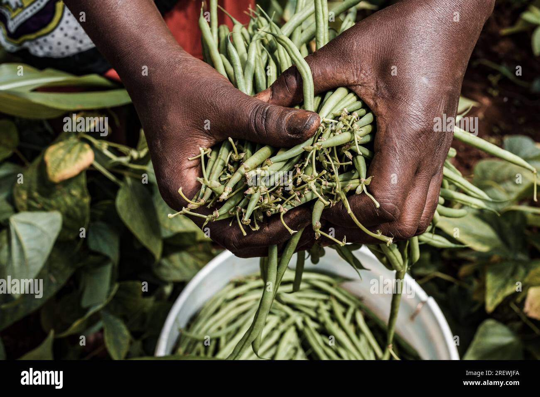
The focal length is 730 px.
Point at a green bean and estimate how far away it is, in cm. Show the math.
Position in the image: (261, 308)
Edge pixels: (233, 359), (276, 246)
Size in pixels = √((276 − 233)² + (359 − 246)²) = 121 px
True size ≈ 9.2 cm
Depth = focal length × true size / size in pixels = 730 × 9.2 / 121 = 55.5 cm
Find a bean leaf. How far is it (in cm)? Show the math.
Position in the image: (54, 198)
Edge pixels: (23, 179), (88, 219)
Size in pixels = √((88 − 23)² + (219 − 179)²) = 76 px
True size ≈ 8.5 cm
Depth = focal length × true size / size in pixels = 730 × 8.5 / 76 = 81.6 cm
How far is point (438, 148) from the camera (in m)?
0.549
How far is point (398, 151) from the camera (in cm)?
52.4
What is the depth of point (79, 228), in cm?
83.3
